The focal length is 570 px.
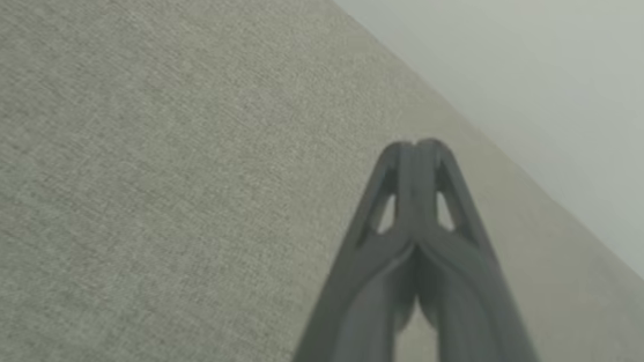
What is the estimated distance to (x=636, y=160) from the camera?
69.9 centimetres

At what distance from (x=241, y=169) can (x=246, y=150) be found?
12 mm

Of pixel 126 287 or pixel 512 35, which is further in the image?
pixel 512 35

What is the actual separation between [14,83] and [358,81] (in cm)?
19.8

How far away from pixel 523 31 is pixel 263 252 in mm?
498

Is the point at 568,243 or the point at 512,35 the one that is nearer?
the point at 568,243

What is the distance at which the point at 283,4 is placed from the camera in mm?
358

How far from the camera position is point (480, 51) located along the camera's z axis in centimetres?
64.7

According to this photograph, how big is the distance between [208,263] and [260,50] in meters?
0.133

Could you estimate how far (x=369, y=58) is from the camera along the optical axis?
39.1 centimetres

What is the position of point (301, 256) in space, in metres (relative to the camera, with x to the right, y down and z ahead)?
(-0.008, 0.031, 0.251)

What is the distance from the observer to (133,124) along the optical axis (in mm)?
235

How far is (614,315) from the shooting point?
42.4 cm

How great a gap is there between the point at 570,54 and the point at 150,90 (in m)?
0.532

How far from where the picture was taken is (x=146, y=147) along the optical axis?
0.232 metres

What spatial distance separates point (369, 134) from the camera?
33.4 centimetres

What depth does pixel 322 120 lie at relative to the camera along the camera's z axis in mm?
313

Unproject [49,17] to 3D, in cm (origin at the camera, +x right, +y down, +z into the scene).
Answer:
(-10.4, -6.4, 23.6)

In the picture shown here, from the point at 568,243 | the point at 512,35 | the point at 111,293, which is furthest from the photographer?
the point at 512,35

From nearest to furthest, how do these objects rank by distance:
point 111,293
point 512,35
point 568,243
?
1. point 111,293
2. point 568,243
3. point 512,35

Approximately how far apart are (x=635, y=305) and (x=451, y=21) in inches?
14.17

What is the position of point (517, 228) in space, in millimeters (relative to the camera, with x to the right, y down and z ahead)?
(138, 35, 393)
